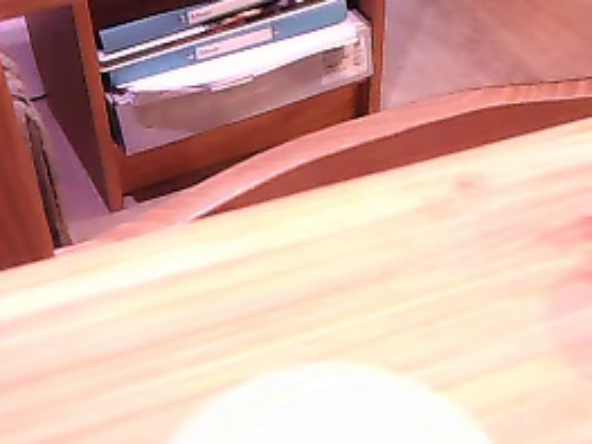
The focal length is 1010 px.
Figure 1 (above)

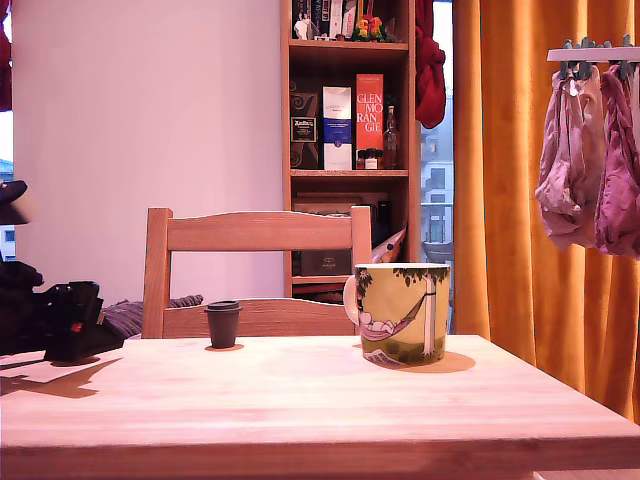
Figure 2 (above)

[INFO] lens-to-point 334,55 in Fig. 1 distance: 50.8 in
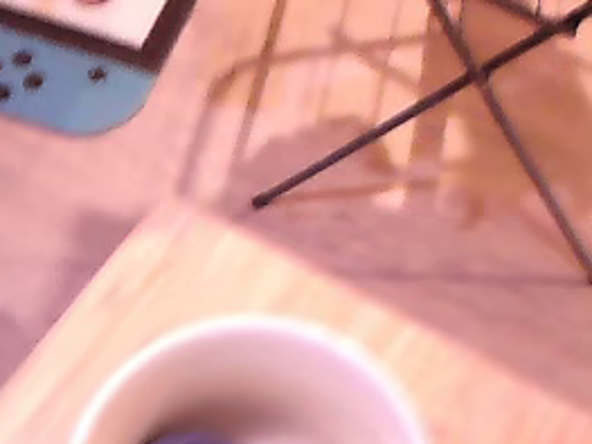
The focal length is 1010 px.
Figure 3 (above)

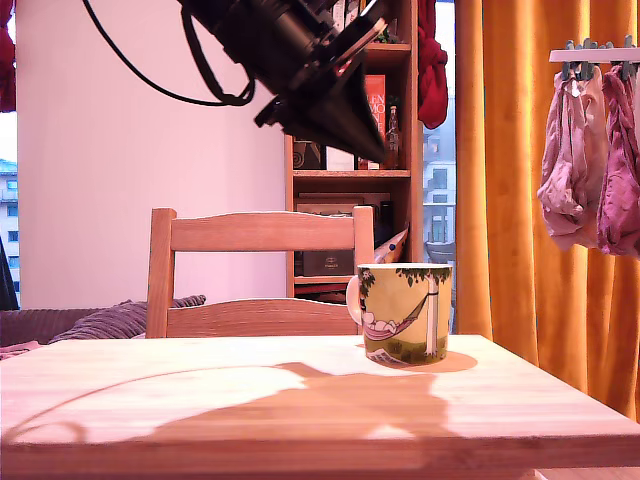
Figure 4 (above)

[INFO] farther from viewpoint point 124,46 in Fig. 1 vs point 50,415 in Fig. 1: Point 124,46 in Fig. 1
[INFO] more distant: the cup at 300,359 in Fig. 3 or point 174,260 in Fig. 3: Point 174,260 in Fig. 3
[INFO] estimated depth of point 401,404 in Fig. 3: 9.1 in
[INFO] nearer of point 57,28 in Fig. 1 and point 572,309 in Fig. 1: Point 572,309 in Fig. 1
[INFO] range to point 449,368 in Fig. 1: 6.5 in
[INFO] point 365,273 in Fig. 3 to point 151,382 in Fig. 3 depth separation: 36.6 in
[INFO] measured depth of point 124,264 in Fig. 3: 13.3 in
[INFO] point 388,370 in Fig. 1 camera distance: 6.5 in
